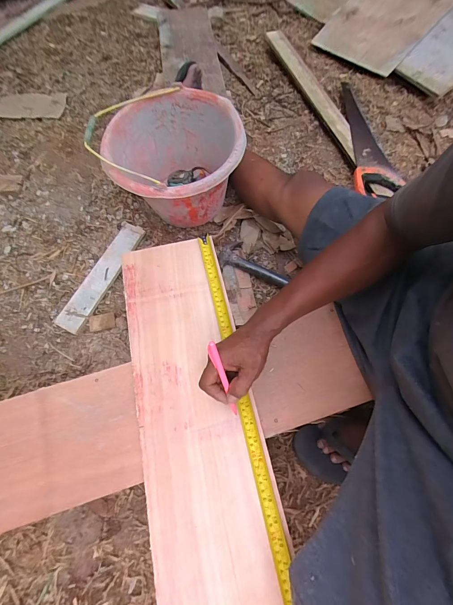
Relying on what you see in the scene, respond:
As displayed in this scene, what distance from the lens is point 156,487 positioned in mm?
434

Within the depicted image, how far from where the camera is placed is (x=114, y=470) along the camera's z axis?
1.500 feet

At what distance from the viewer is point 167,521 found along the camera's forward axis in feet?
1.366

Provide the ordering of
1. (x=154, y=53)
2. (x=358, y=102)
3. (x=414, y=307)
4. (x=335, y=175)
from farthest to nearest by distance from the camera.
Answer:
(x=154, y=53), (x=358, y=102), (x=335, y=175), (x=414, y=307)

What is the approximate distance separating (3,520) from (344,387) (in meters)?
0.544

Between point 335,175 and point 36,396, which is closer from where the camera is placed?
point 36,396

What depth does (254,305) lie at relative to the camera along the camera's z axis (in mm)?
708

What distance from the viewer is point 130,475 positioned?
17.91 inches

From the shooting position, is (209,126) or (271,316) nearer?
(271,316)

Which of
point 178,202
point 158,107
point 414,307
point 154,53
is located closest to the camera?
point 414,307

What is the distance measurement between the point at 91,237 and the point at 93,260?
0.245 ft

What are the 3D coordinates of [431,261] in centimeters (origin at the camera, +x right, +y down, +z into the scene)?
(28.1, -5.6, 41.7)

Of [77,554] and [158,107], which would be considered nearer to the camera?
[77,554]

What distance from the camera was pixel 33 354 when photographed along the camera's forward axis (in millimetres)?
679

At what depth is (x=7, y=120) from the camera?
3.452ft

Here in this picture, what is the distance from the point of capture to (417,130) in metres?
0.934

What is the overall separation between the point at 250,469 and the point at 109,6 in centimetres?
223.3

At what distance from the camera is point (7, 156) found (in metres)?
0.964

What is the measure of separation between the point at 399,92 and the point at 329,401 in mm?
1074

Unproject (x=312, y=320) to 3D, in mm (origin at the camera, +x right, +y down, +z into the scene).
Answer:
(154, 32, 545)

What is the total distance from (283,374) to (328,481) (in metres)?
0.241

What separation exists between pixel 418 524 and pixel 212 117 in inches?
32.49

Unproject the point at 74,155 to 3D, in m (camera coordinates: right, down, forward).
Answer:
(-0.471, -0.456, 0.946)
